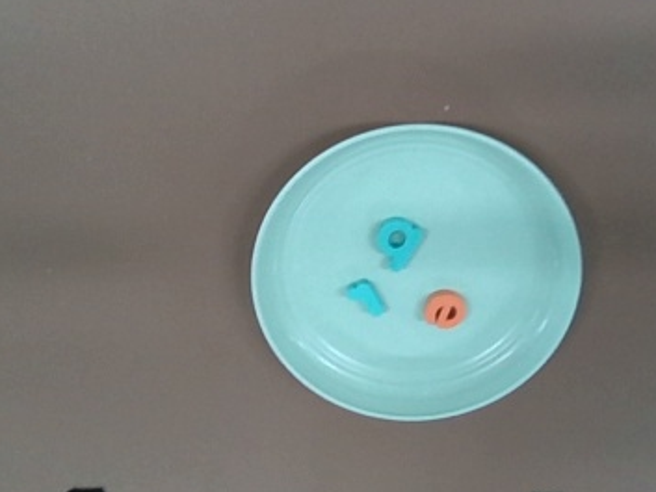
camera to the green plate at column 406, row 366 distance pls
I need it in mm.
around 475 mm
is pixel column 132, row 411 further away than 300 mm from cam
yep
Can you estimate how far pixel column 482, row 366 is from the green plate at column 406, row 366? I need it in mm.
around 50 mm
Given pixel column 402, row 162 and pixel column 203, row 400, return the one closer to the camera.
pixel column 402, row 162
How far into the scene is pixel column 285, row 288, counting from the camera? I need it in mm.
around 452 mm
